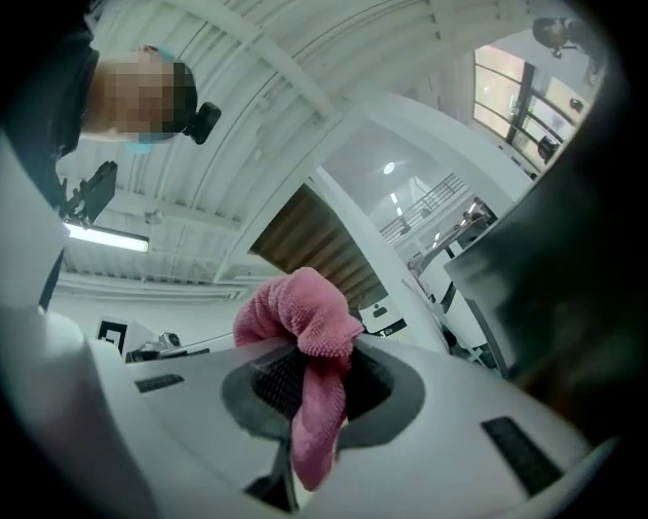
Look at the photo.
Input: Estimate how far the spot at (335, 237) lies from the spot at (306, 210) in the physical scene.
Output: 0.62 m
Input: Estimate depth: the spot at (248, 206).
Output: 1.83 m
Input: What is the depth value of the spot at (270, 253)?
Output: 2.45 m
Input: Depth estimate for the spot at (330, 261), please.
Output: 2.59 m
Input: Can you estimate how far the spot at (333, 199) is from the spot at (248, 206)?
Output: 1.17 m
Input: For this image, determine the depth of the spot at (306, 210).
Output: 2.04 m
